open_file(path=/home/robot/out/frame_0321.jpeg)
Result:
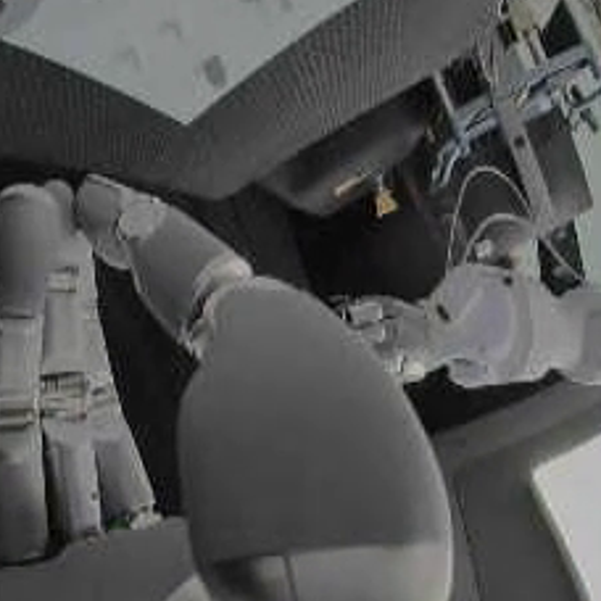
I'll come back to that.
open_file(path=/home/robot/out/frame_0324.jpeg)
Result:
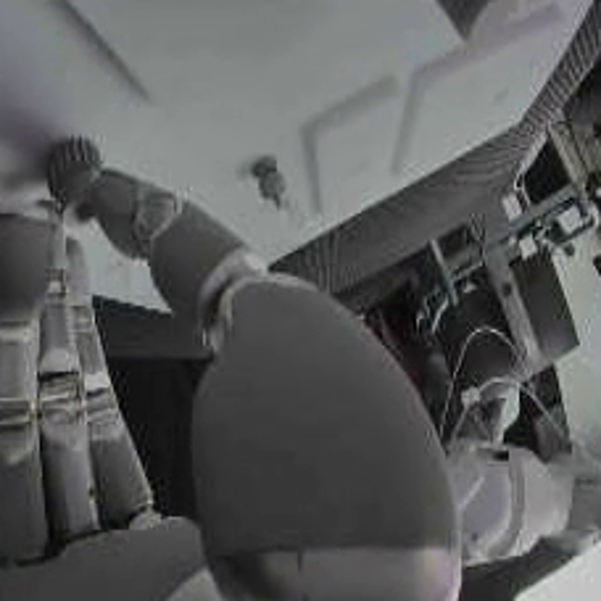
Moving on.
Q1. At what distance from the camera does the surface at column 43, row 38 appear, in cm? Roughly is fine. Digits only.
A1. 6

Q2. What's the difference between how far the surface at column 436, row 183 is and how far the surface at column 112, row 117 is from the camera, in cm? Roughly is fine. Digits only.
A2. 28

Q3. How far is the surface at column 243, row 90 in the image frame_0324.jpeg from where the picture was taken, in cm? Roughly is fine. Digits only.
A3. 12

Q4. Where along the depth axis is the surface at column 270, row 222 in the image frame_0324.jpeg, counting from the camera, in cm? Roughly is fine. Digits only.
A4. 25

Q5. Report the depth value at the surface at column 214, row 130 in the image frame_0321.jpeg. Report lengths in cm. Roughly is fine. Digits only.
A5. 47

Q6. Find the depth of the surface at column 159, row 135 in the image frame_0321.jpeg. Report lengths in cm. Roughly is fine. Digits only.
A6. 39

